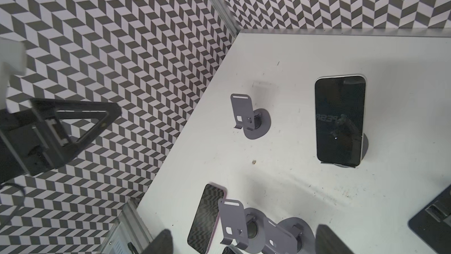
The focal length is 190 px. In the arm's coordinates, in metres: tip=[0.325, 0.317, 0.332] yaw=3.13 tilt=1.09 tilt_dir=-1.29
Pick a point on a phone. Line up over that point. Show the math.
Phone: pixel (205, 219)
Where the gripper would land: (320, 251)
Offset right in the picture: about -0.248 m
Offset up in the picture: about 0.062 m
Picture right, in the arm's axes = (cos(yaw), sin(yaw)) = (cos(3.13), sin(3.13)) = (-1.000, 0.012)
Picture up, in the arm's axes = (-sin(yaw), cos(yaw)) = (-0.012, -1.000)
Move = offset right * picture right + offset up * picture up = -0.248 * (-1.000, 0.012) + 0.062 * (-0.012, -1.000) = (0.247, -0.065) m
Goal = tip + move = (0.325, 0.317) + (0.247, -0.065) = (0.572, 0.252) m
Length of the move = sqrt(0.247^2 + (-0.065)^2) = 0.255 m
Lined up before the move (within 0.02 m)? 0.255 >= 0.02, so no
